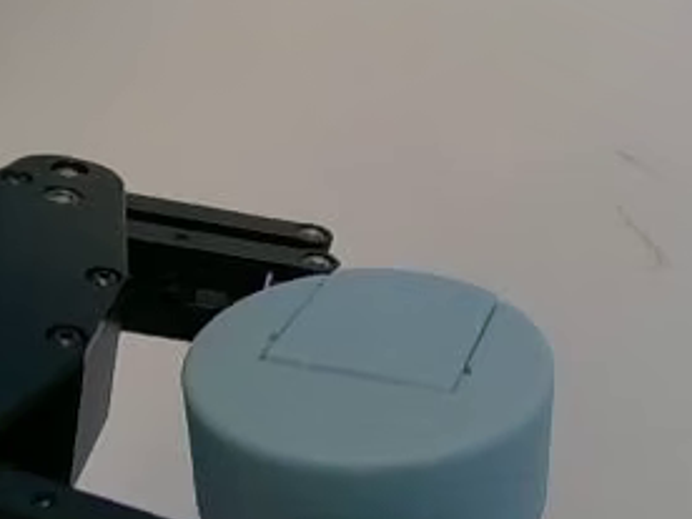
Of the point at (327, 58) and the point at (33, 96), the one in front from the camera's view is the point at (327, 58).
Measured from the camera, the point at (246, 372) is 12 cm away.
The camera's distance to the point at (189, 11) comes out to 65 cm.
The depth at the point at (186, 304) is 17 cm.
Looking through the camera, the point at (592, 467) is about 42 cm away.
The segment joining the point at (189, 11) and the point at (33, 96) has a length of 16 cm.
